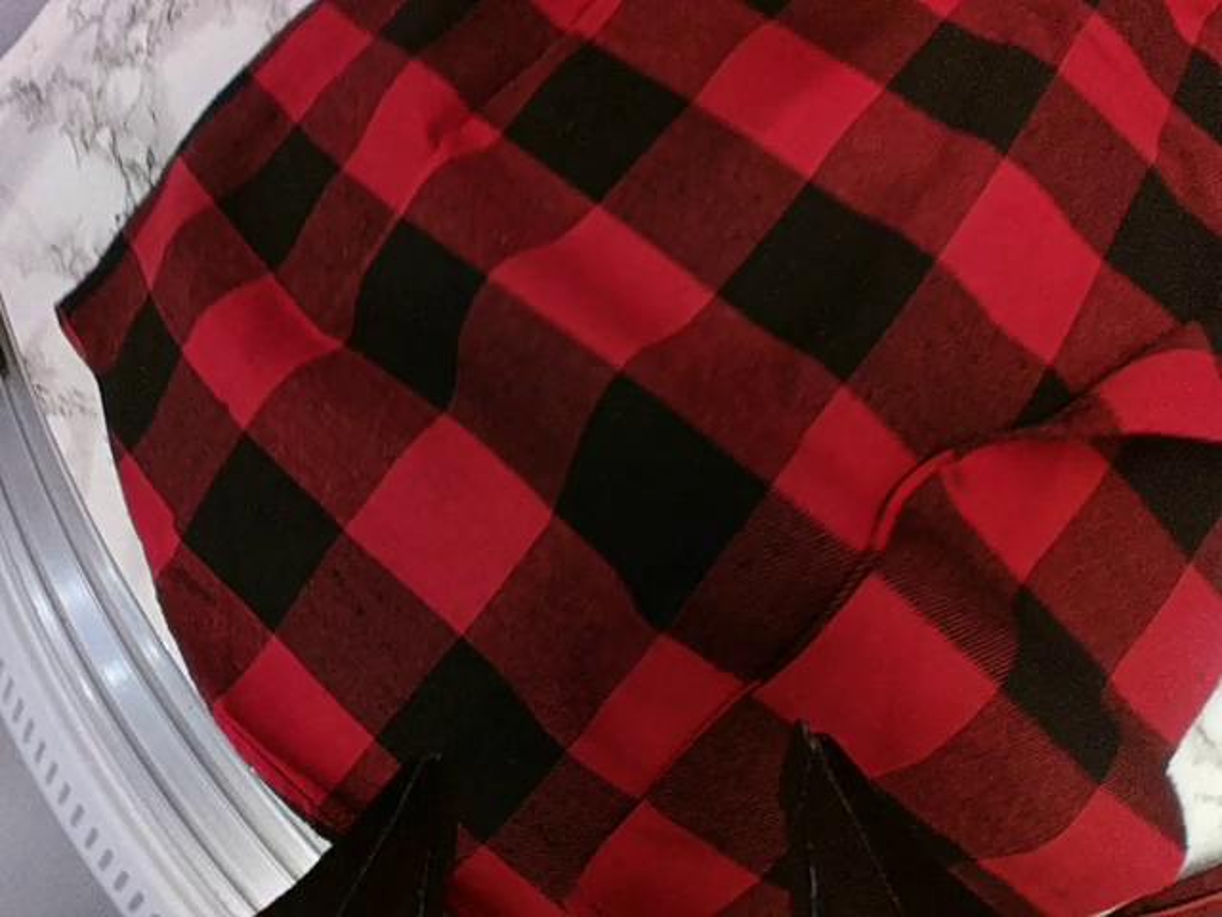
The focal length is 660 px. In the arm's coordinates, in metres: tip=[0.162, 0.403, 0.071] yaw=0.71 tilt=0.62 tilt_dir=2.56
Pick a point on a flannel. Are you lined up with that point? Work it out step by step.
Flannel: pixel (621, 390)
Where the gripper would land if it went straight down: (644, 708)
Offset right in the picture ≈ -0.004 m
Offset up in the picture ≈ 0.073 m
Picture right, in the arm's axes = (cos(yaw), sin(yaw)) = (cos(0.71), sin(0.71)) = (0.758, 0.652)
Picture up, in the arm's axes = (-sin(yaw), cos(yaw)) = (-0.652, 0.758)
Move = offset right × picture right + offset up × picture up = -0.004 × (0.758, 0.652) + 0.073 × (-0.652, 0.758) = (-0.051, 0.053) m
New position = tip + move = (0.162, 0.403) + (-0.051, 0.053) = (0.111, 0.456) m
Distance to move = √((-0.051)² + 0.053²) = 0.074 m
Lined up (within 0.02 m)? 0.074 ≥ 0.02, so no
